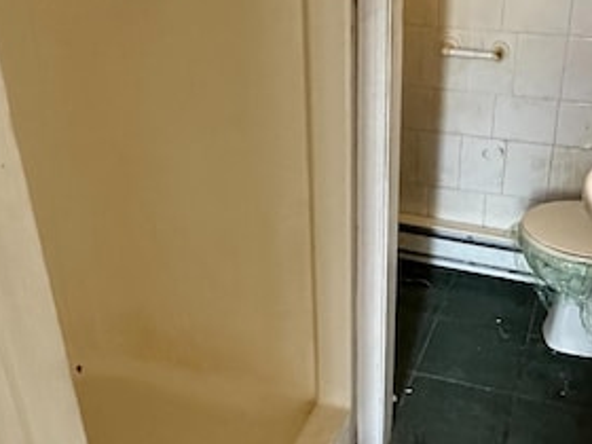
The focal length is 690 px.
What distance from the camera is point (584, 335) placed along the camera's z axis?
188 cm

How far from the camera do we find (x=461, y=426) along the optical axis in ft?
5.64

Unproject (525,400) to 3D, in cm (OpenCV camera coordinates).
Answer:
(61, 47, 178)

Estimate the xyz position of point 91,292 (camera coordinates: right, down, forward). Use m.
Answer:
(-0.44, 0.15, 1.54)

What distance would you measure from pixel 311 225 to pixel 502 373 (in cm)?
81

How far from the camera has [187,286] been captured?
146cm

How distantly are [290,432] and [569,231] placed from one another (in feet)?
2.87

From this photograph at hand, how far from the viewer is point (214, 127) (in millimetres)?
1318

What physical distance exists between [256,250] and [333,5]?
51cm

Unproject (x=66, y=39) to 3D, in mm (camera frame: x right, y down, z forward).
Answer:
(-437, -354, 1373)

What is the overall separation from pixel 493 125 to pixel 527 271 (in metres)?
0.50

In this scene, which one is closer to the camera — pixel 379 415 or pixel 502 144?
pixel 379 415

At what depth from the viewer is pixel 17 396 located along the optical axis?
1.53 ft

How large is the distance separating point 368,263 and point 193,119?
46 centimetres

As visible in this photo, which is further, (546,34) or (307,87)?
(546,34)

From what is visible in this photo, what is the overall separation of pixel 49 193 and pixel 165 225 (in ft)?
0.77

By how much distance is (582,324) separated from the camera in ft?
6.13

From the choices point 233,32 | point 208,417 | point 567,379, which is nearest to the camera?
point 233,32

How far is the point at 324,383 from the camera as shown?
1605 millimetres

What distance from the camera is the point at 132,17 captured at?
131cm

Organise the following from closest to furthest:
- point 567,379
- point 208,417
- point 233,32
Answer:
point 233,32 → point 208,417 → point 567,379

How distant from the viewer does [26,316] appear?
1.51 feet
